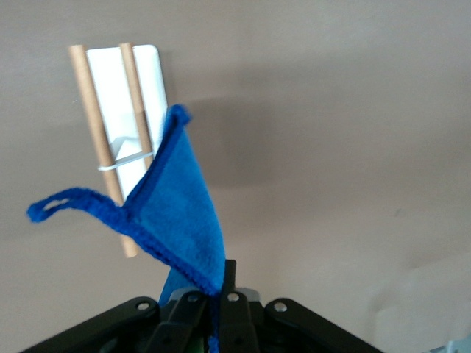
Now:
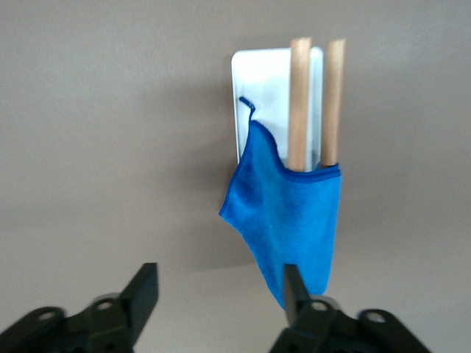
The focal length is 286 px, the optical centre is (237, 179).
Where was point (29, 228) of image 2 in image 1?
out of view
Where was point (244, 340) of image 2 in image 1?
hidden
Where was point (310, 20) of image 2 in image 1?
[142, 21]
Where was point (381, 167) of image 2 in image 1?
[233, 143]
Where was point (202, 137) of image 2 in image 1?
[63, 126]
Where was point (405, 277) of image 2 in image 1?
[274, 236]
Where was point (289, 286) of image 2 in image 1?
on the gripper
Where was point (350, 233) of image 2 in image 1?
[216, 201]
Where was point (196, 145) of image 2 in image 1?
[58, 133]
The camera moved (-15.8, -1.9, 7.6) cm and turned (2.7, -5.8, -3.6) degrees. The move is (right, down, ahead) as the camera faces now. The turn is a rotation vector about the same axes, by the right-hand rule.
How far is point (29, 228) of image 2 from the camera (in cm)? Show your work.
Same point in image 1: out of view, so can't triangulate
Estimated depth ≈ 35.8 cm
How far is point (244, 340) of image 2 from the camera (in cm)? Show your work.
Same point in image 1: hidden, so can't triangulate
Estimated depth ≈ 46.4 cm
